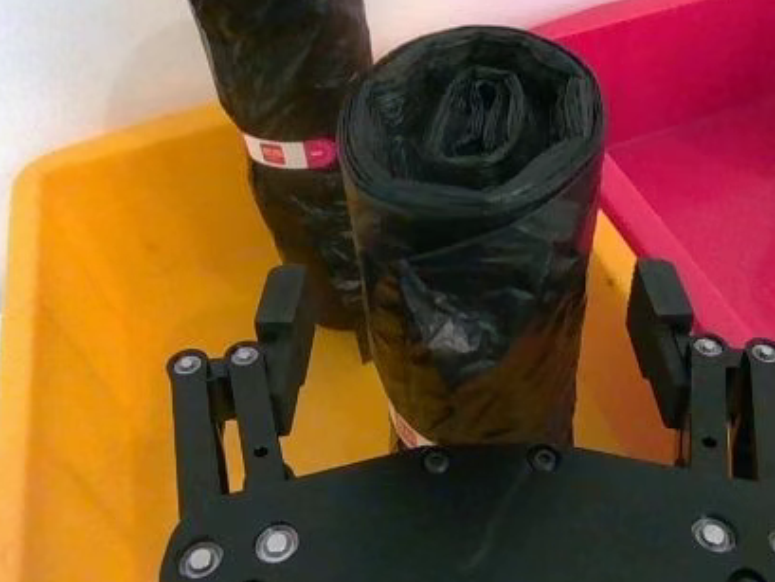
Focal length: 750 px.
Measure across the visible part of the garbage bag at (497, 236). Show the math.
True span ≈ 3.6 cm
Endpoints: (355, 236), (592, 236)
Apparent span = 592 - 355 = 237 px
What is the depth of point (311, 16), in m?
0.195
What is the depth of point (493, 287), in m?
0.109
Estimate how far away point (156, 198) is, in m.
0.291
